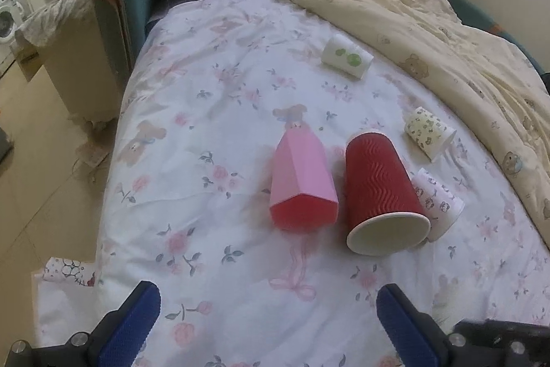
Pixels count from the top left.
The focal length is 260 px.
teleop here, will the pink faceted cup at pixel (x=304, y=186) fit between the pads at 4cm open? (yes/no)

No.

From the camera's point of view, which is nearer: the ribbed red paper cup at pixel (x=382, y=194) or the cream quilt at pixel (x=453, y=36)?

The ribbed red paper cup.

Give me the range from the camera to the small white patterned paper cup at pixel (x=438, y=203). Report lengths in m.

0.240m.

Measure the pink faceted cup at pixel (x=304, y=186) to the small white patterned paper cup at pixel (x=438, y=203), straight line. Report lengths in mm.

163mm.

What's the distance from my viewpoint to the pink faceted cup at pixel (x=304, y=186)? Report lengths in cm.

21.2cm.

